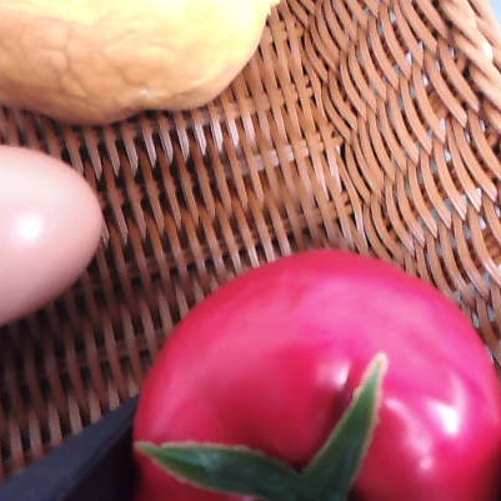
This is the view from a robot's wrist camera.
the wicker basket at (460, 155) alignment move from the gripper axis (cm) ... 3.6 right; 4.7 up
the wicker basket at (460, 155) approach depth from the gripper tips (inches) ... 1.7
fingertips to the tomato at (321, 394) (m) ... 0.038
